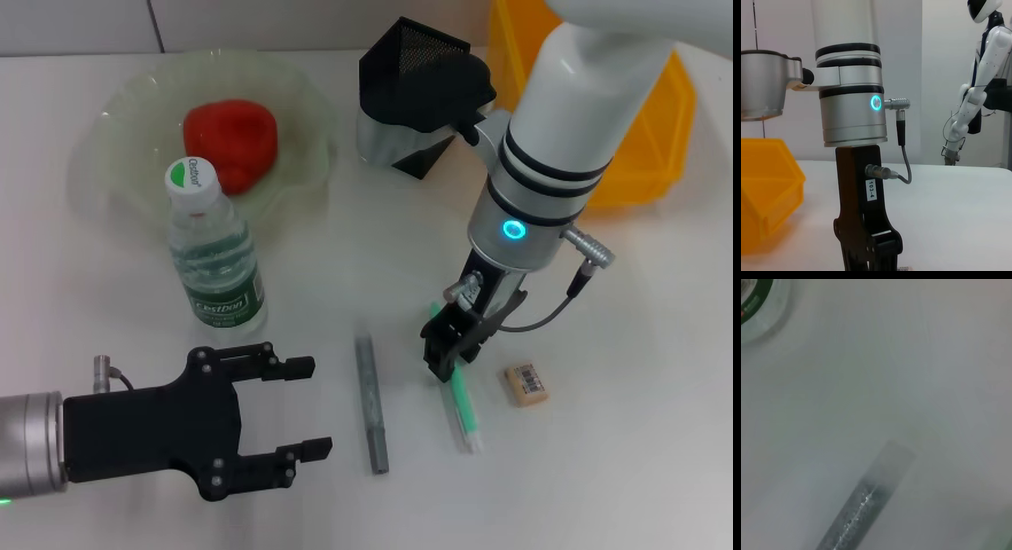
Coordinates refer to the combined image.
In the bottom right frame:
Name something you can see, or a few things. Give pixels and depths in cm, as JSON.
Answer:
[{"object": "knife", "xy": [848, 536], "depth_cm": 18.6}]

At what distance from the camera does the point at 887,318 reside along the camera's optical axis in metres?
0.199

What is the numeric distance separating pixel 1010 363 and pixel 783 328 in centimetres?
10.1

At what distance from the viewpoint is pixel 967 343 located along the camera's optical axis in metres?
0.193

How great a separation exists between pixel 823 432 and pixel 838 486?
0.025 metres

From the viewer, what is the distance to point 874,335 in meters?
0.199

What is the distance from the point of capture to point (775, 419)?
20.2cm

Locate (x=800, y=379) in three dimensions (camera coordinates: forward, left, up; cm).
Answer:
(20.2, 3.4, 1.6)

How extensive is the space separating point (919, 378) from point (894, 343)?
19 millimetres

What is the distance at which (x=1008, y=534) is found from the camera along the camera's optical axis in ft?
0.609

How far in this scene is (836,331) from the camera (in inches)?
7.93

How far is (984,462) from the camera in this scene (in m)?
0.189

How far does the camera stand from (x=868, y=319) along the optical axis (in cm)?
20.0

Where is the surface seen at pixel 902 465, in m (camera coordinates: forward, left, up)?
(0.193, -0.011, -0.022)

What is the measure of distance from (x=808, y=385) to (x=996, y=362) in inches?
3.23
